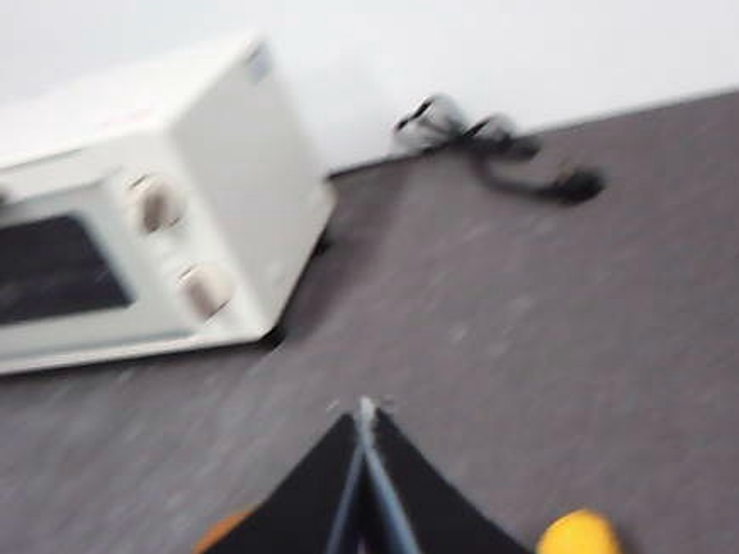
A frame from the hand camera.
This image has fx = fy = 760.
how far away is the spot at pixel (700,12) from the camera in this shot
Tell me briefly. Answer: 69.3 centimeters from the camera.
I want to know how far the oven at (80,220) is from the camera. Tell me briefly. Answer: Around 54.0 centimeters.
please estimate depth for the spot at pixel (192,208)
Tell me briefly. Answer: 51.8 centimeters, roughly.
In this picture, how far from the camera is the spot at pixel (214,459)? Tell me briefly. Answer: Roughly 51.1 centimeters from the viewpoint.
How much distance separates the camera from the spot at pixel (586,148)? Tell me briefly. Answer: About 72.0 centimeters from the camera.
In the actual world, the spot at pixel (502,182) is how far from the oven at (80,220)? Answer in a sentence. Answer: It comes to 37.1 centimeters.
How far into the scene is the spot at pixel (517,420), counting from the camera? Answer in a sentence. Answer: I'd say 45.6 centimeters.
